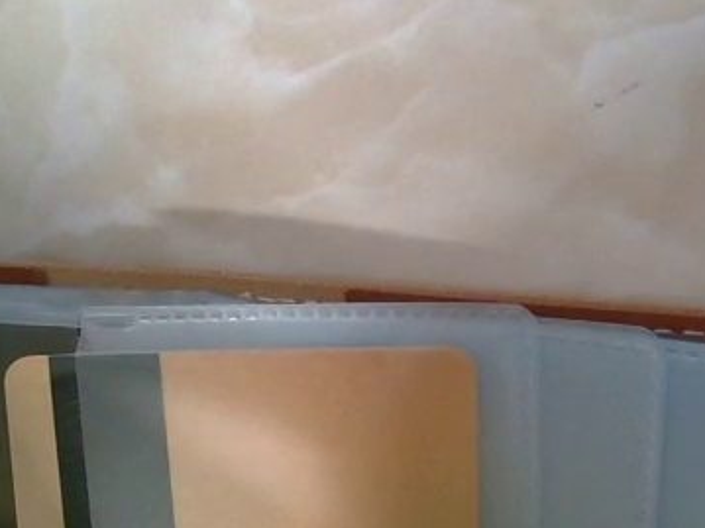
From the viewpoint of this photo, the orange credit card @ (299,489) is 4 inches away.
From the viewpoint of this photo, the spot at (578,250) is 3 inches away.
The spot at (177,232) has a depth from the camera of 4 inches.
Looking through the camera, the spot at (546,134) is about 3 inches away.
